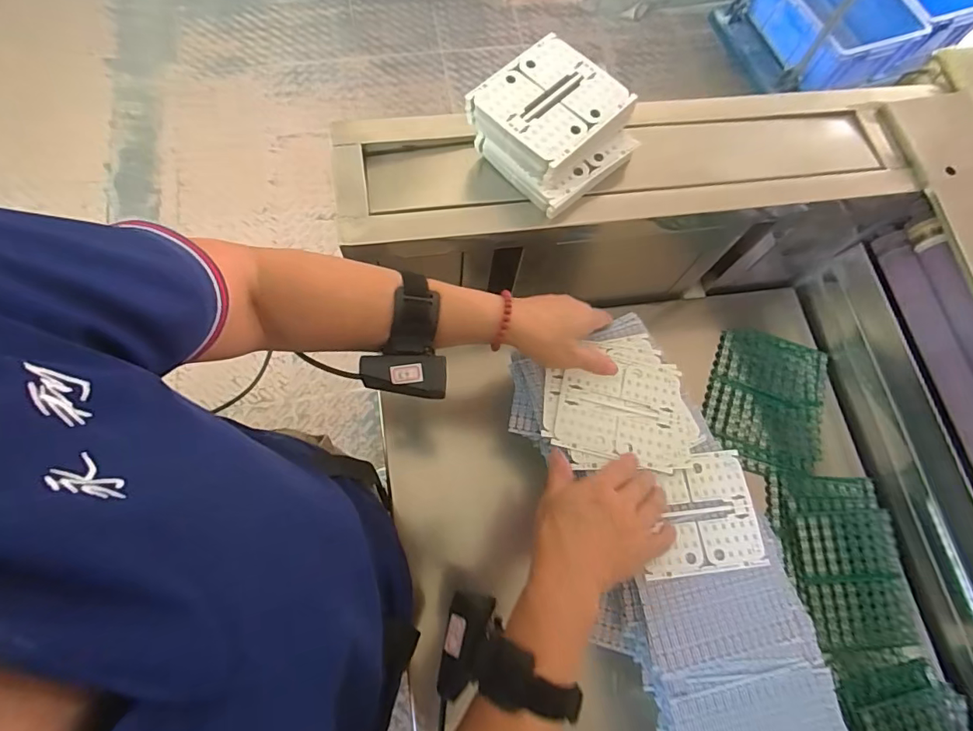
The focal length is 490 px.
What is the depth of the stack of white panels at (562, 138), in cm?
46.4
